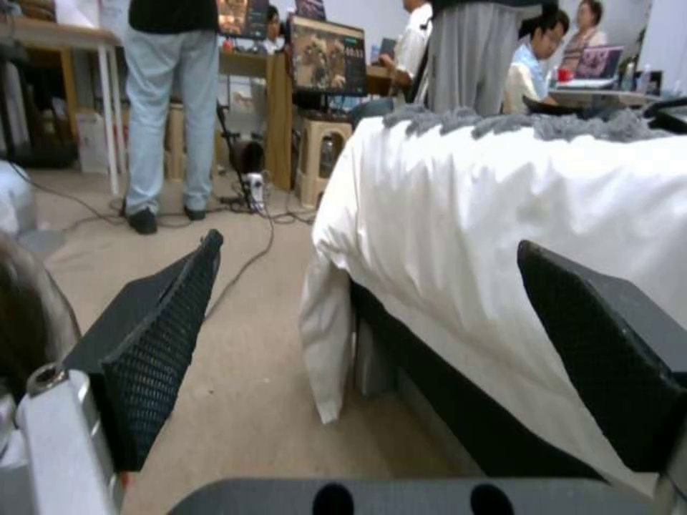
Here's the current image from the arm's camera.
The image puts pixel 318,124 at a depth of 2.00 m.
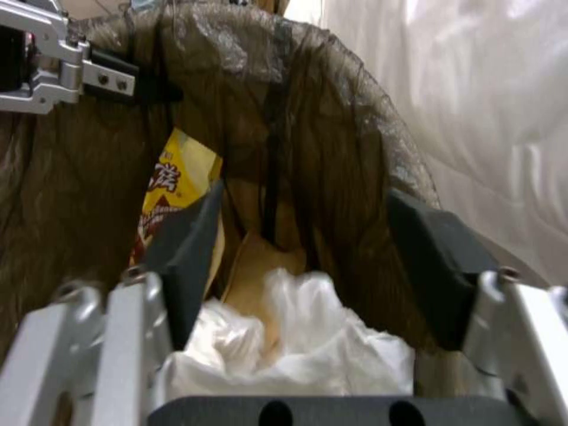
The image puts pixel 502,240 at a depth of 0.27 m.
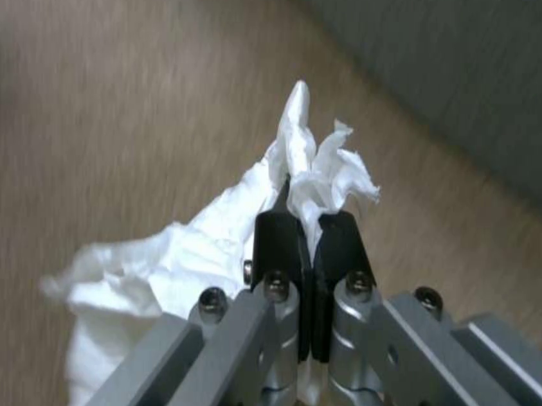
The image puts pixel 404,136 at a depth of 0.25 m.
